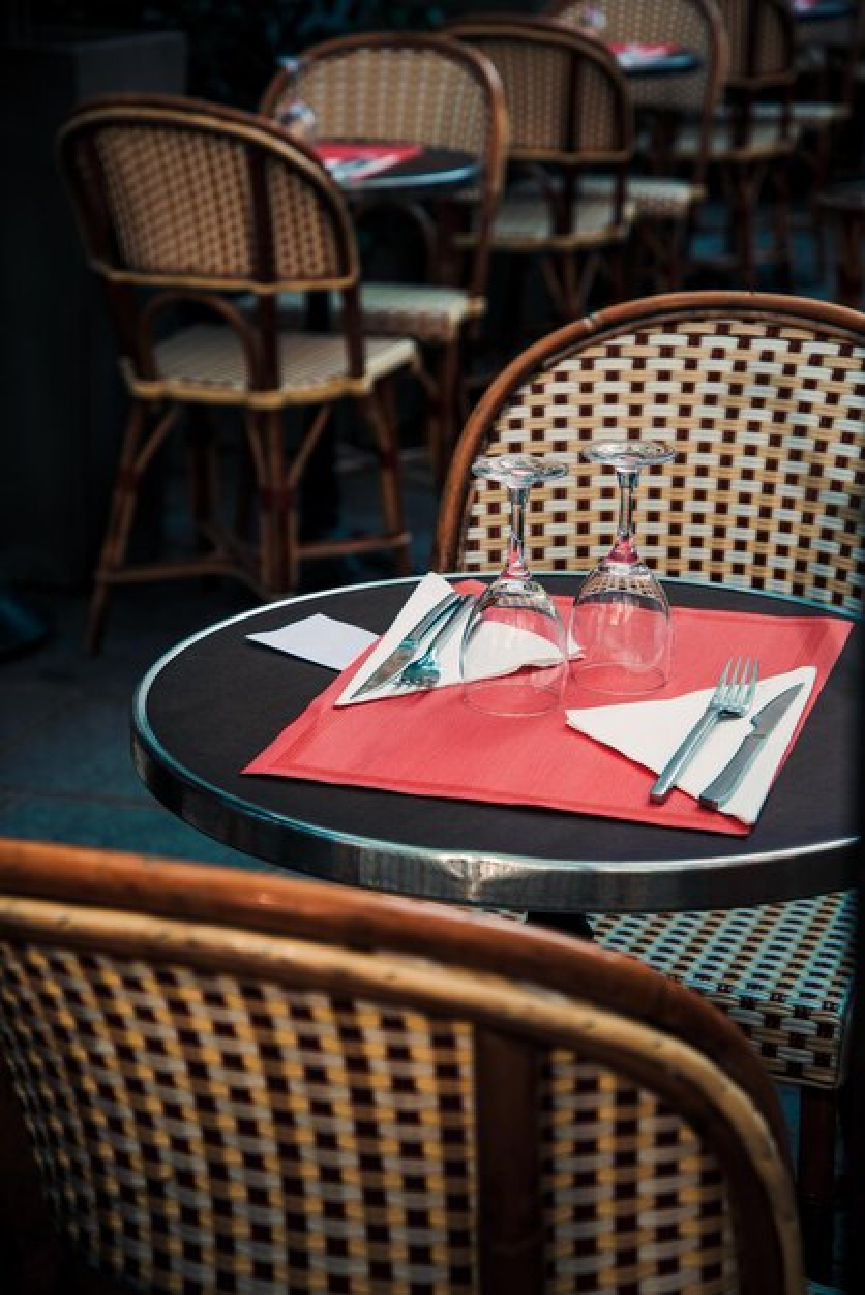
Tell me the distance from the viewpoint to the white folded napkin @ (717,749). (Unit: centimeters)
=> Roughly 201 cm.
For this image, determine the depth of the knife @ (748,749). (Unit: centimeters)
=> Roughly 202 cm.
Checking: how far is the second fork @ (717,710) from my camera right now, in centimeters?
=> Roughly 206 cm.
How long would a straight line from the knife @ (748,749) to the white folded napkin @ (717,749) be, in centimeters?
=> Roughly 2 cm.
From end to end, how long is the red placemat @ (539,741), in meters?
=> Roughly 0.40 m.
